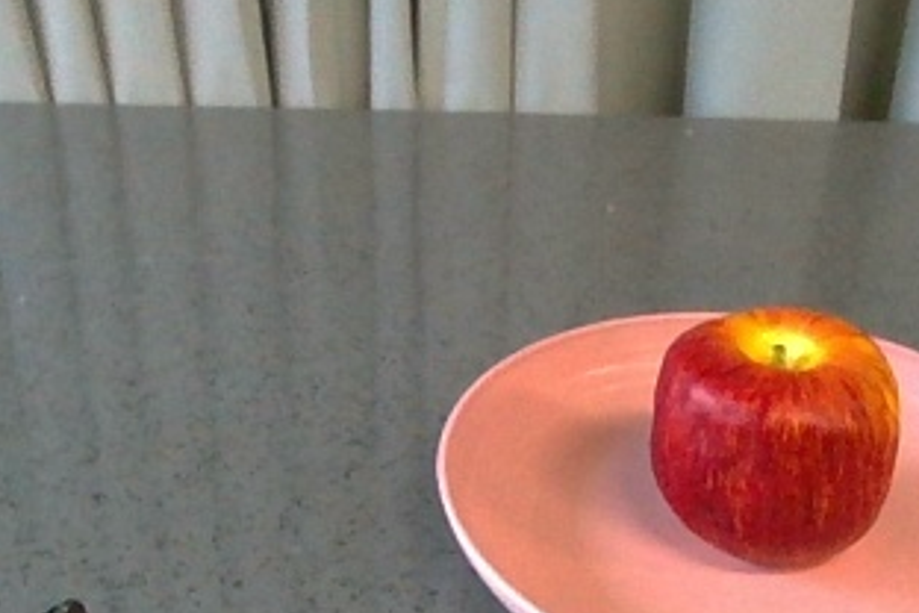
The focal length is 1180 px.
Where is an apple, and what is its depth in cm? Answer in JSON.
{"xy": [779, 399], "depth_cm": 30.4}
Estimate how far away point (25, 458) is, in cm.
39.1
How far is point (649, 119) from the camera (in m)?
0.718
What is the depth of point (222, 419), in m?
0.414
